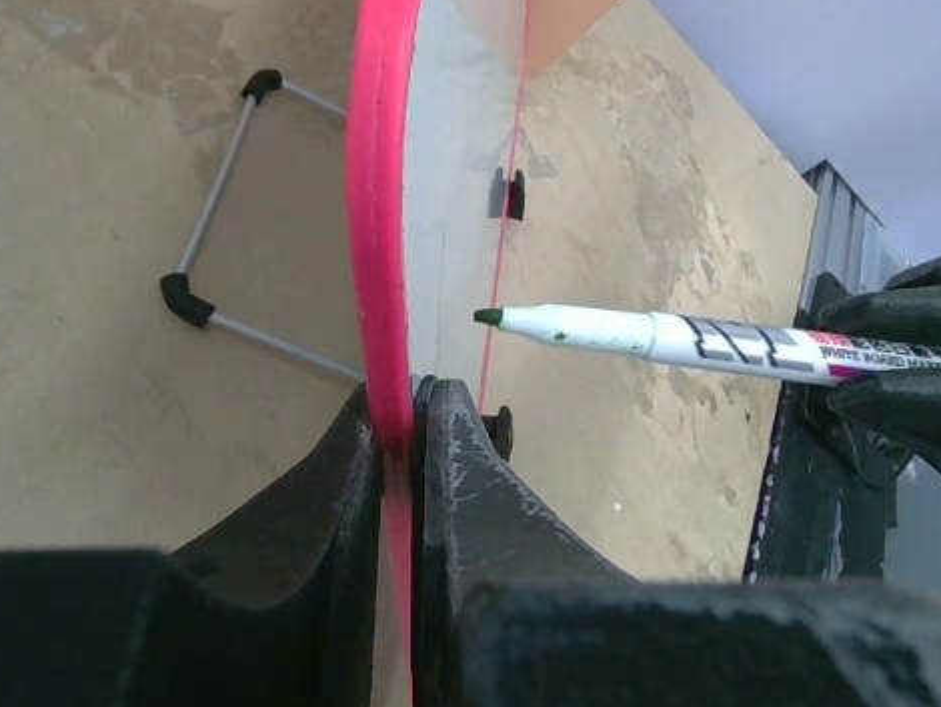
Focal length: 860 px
What is the depth gap between the gripper fingertips and the marker, along the approach direction only?
Around 0.7 inches to go.
Follow the gripper's pointing line: does it get within 2 inches of the marker?
Nope
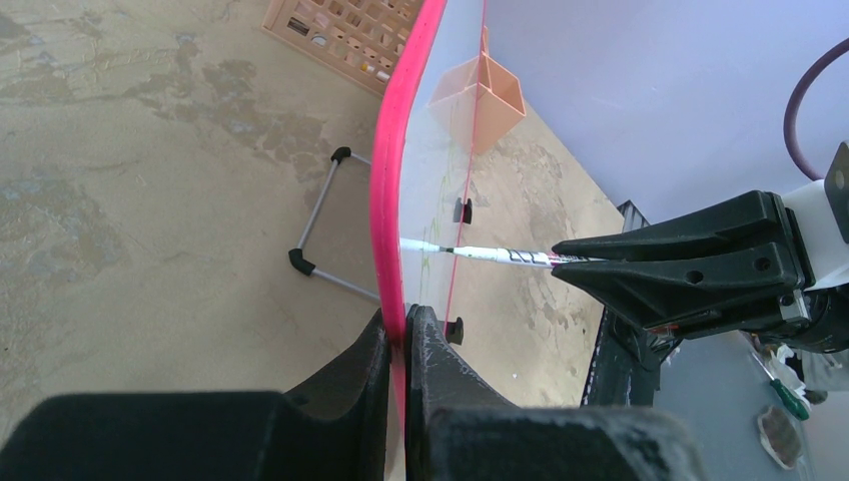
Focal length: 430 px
What is the depth gap between the gripper fingertips and the marker, along the approach direction only?
Around 4.1 inches to go.
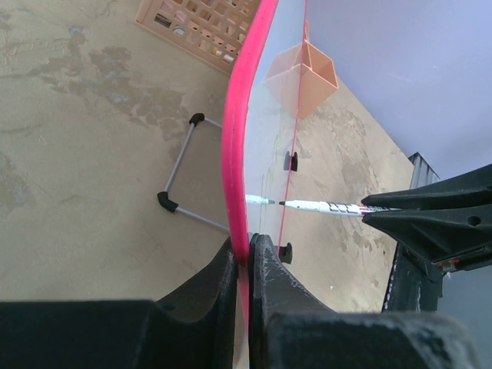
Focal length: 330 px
What is the depth gap between the gripper fingertips and the white marker at <332, 207>, along the approach direction only?
Around 3.7 inches to go.
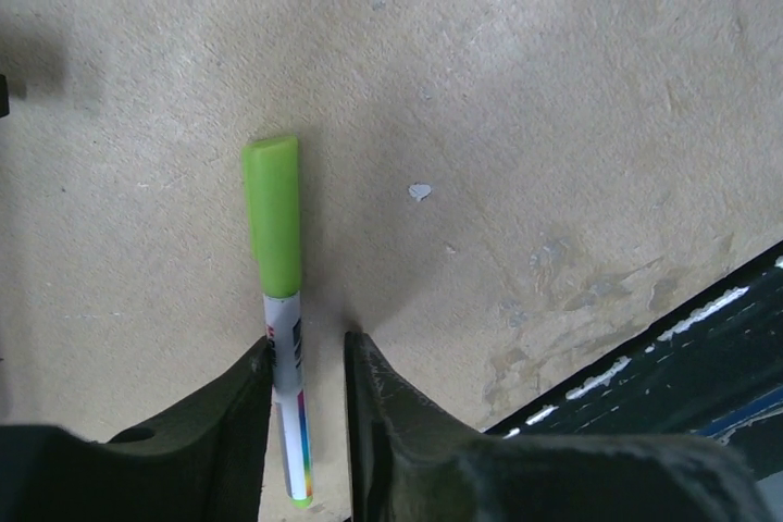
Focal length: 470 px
What is the depth gap between the gripper fingertips and the green cap at <269, 154>, along the approach direction only?
Around 0.4 inches to go.
